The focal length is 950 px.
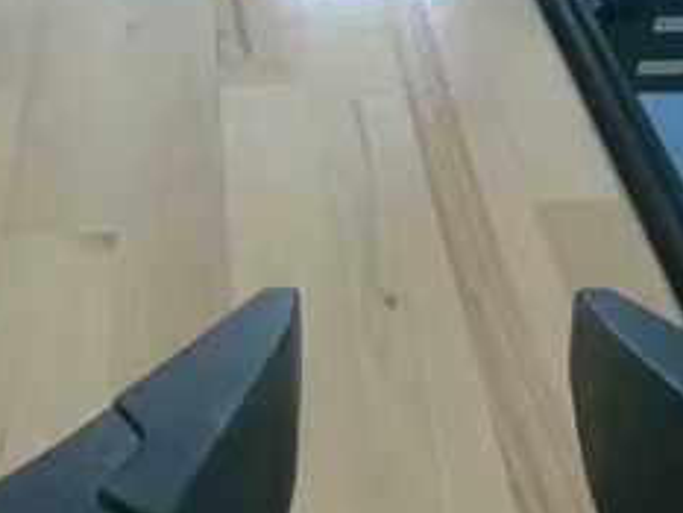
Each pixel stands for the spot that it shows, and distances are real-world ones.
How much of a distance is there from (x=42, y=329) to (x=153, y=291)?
0.046 meters

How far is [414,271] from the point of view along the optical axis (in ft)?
1.361

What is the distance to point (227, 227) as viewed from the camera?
421 mm

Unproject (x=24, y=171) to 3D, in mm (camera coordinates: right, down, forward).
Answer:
(-144, -39, 431)

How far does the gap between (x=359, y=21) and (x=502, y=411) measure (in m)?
0.255

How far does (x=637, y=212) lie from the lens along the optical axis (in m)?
0.454

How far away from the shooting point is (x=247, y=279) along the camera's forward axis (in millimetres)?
404

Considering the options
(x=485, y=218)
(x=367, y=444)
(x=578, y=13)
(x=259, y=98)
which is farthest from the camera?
(x=578, y=13)

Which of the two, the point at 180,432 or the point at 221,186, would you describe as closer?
the point at 180,432

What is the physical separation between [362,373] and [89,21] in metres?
0.261

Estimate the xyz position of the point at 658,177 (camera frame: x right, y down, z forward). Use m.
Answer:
(0.155, -0.039, 0.463)

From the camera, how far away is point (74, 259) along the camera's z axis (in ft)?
1.320

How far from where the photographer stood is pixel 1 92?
0.466 meters

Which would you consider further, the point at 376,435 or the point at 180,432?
the point at 376,435

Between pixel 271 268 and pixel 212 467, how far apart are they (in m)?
0.343

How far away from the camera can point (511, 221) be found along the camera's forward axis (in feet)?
1.446

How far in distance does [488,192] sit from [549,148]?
0.050 m

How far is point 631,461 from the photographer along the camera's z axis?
0.294ft

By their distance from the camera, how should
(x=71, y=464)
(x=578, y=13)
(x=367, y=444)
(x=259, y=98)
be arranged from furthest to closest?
(x=578, y=13)
(x=259, y=98)
(x=367, y=444)
(x=71, y=464)

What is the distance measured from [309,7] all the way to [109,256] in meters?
0.211

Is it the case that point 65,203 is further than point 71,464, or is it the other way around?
point 65,203

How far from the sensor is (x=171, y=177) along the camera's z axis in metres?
0.438

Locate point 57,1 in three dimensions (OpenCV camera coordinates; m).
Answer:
(-0.158, -0.142, 0.518)
